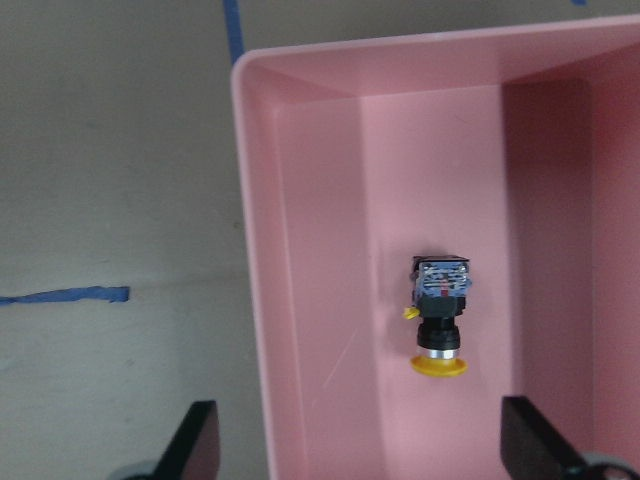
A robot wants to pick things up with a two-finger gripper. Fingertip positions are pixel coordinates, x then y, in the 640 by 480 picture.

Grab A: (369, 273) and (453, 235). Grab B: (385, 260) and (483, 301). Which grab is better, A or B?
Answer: B

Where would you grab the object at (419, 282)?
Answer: [[385, 309], [472, 309]]

